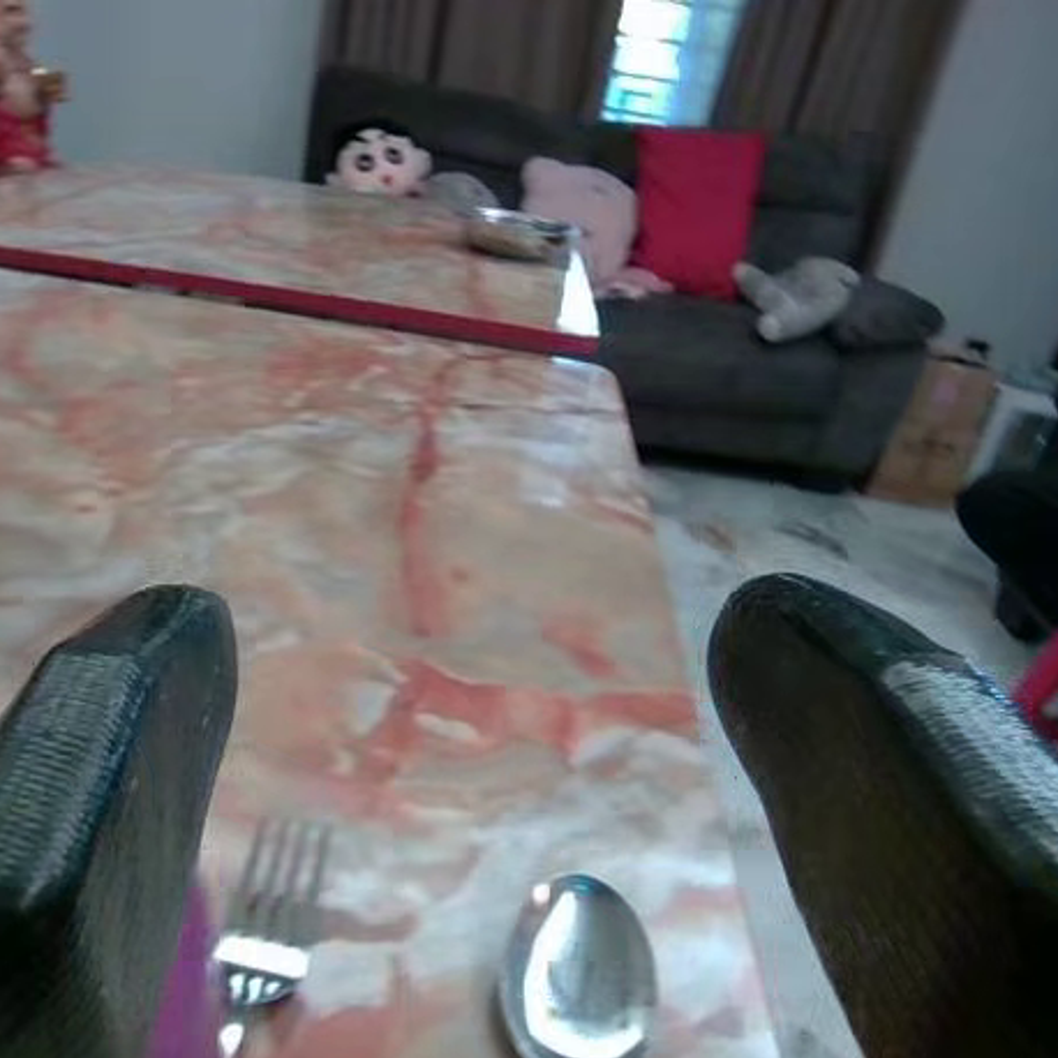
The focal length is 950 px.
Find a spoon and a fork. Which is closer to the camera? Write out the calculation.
Spoon: pixel (583, 1006), depth ~ 24.0 cm
Fork: pixel (271, 913), depth ~ 26.5 cm
Compare the depths: 24.0 < 26.5
Closer: spoon
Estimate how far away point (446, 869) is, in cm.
29.0
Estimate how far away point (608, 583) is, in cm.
47.5
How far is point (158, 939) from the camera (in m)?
0.072
